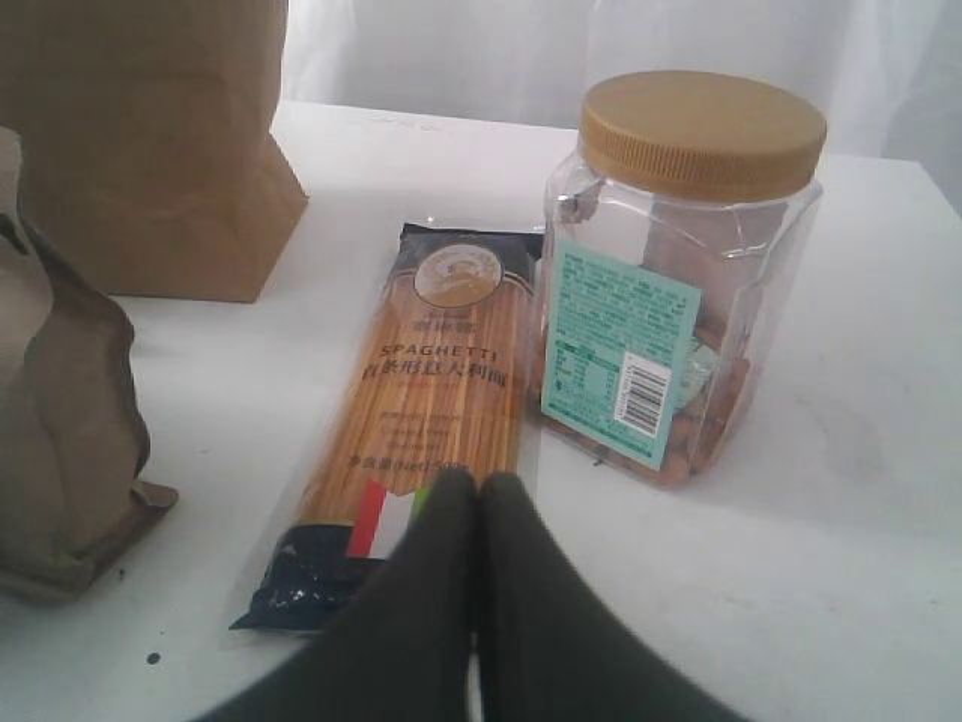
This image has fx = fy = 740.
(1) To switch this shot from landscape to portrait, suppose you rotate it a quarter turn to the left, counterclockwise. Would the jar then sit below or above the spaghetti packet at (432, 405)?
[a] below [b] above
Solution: [b]
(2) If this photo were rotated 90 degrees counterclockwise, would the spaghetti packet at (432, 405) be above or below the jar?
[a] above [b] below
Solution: [b]
